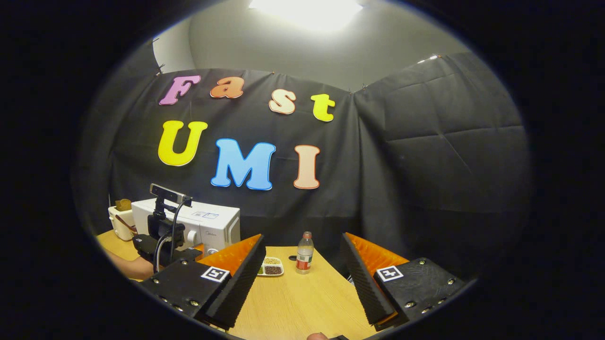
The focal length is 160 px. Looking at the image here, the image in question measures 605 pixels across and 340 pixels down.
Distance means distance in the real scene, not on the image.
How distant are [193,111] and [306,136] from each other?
2.569 feet

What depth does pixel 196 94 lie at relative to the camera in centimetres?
70.2

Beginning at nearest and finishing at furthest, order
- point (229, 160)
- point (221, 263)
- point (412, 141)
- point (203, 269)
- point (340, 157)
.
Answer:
1. point (203, 269)
2. point (221, 263)
3. point (412, 141)
4. point (229, 160)
5. point (340, 157)

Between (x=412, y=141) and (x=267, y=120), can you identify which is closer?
(x=412, y=141)

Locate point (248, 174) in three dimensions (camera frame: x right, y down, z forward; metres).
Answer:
(-0.307, 0.003, 0.805)

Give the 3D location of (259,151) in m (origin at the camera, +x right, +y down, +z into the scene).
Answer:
(-0.251, -0.145, 0.828)

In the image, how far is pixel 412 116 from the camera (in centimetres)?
58.9

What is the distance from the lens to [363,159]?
34.82 inches

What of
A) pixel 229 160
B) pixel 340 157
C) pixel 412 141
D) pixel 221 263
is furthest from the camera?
pixel 340 157

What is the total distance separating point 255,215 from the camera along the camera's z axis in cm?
78.3

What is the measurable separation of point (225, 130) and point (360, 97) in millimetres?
1016

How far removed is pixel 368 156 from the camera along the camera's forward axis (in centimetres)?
85.7

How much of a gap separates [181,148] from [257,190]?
0.555 metres

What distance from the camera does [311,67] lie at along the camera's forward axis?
1299mm

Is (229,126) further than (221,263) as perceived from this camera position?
Yes

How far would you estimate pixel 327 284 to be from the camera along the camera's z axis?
0.383m

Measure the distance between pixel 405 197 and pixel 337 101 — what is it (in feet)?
3.042

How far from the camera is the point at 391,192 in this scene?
2.320 feet

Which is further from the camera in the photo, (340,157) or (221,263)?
(340,157)

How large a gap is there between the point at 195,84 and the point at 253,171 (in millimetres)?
888

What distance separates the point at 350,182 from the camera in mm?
906

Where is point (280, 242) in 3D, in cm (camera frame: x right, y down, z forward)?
(-13.2, 46.8, 80.2)

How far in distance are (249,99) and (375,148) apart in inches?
34.67
